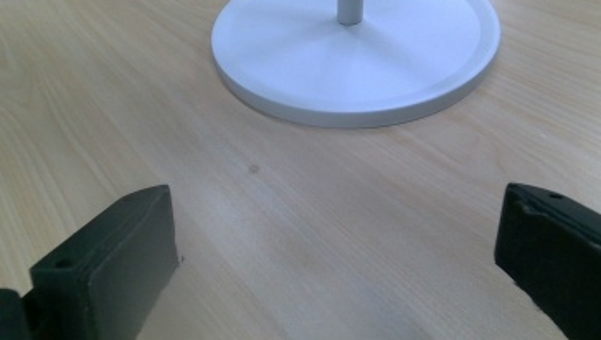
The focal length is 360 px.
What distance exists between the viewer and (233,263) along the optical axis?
16.5cm

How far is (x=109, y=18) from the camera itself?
32.9cm

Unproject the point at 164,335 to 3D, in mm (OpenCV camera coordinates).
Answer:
(-56, 69, 147)

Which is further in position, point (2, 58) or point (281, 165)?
point (2, 58)

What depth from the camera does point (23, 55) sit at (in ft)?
0.996

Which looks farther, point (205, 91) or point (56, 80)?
point (56, 80)

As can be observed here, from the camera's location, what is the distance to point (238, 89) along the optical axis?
234 millimetres

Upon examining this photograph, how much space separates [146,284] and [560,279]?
0.087 meters

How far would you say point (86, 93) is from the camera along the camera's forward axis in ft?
0.851

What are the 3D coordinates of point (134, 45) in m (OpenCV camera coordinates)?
(-0.136, -0.102, 0.295)

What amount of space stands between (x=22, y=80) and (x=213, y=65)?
15.3cm

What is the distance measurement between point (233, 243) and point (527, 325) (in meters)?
0.128

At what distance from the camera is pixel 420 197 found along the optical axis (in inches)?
7.05

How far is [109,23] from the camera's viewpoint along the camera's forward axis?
0.323 metres

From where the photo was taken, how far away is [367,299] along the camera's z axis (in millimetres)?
150

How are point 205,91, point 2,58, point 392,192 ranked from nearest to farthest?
1. point 392,192
2. point 205,91
3. point 2,58

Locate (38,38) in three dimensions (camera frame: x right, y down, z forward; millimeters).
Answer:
(-232, -116, 319)

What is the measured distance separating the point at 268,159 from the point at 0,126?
0.632 feet

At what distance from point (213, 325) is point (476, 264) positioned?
0.115 m

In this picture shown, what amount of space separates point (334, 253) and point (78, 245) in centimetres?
11.6

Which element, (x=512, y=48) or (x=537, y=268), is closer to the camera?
(x=537, y=268)

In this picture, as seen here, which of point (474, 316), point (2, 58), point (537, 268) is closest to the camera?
point (537, 268)

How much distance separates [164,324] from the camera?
0.150m
